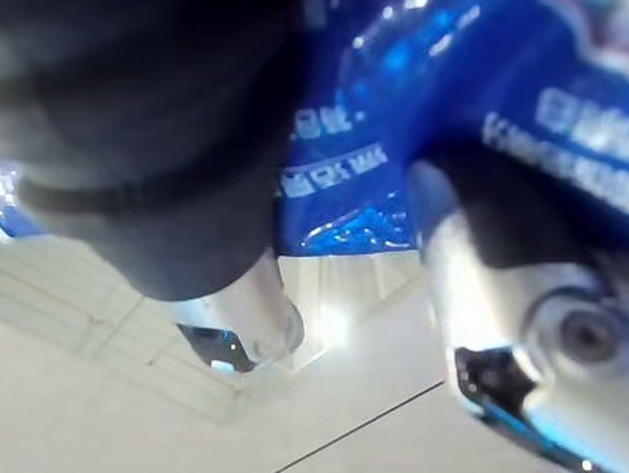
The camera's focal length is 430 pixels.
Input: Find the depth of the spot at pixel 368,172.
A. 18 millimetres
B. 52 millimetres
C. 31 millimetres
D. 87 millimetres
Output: D.
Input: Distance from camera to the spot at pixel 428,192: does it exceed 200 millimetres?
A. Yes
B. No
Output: B.
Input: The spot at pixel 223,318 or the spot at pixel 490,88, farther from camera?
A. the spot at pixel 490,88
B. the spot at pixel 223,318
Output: B.
